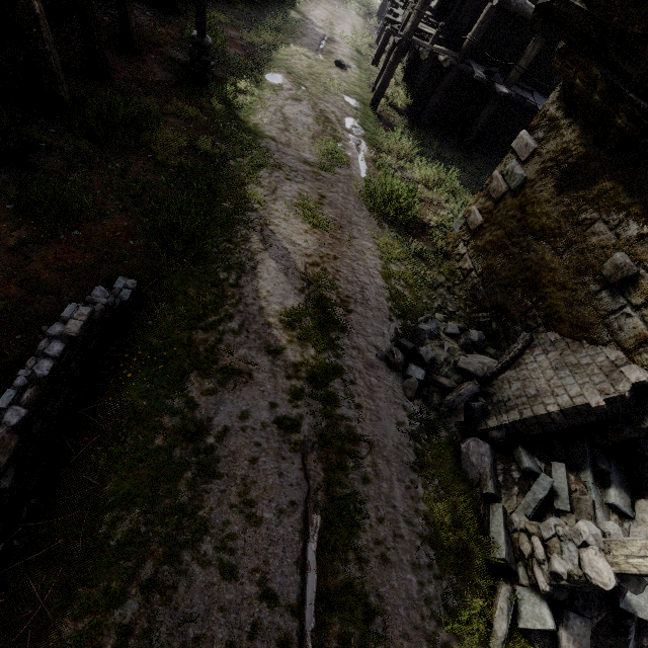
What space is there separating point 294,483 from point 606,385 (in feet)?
14.6

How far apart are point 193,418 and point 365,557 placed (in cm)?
257

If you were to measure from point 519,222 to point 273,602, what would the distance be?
750 cm

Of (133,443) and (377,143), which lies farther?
(377,143)

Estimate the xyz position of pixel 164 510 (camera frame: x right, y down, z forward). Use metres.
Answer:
(-1.65, 1.94, 3.36)

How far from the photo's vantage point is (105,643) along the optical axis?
272 cm

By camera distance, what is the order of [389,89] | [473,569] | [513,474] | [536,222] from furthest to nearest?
[389,89] → [536,222] → [513,474] → [473,569]

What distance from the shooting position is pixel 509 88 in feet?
44.2

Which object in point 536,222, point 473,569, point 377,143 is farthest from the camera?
point 377,143

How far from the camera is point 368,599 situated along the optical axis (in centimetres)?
342

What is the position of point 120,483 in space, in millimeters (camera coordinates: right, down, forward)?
(-2177, 1710, 3475)

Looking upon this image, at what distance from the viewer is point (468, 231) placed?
818cm

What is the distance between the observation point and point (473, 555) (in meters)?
3.96

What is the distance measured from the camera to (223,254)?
20.0 feet

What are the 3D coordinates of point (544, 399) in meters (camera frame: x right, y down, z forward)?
(3.31, 1.13, 4.87)

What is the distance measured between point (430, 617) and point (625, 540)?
6.90 feet

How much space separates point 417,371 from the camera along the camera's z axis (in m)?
5.40

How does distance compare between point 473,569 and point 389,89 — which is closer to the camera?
point 473,569

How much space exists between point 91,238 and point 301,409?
4.68m

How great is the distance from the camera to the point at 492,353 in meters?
6.63

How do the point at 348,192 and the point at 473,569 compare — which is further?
the point at 348,192

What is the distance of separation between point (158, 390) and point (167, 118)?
756cm

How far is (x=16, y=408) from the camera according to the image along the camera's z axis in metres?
2.92
